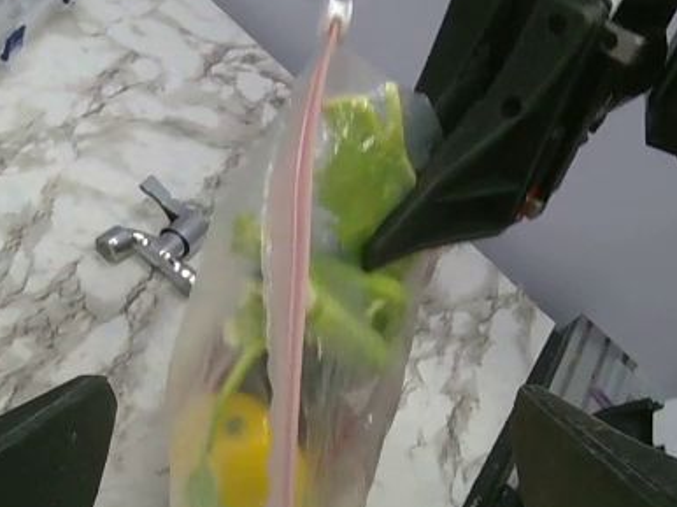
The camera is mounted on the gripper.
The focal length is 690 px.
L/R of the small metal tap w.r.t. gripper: left
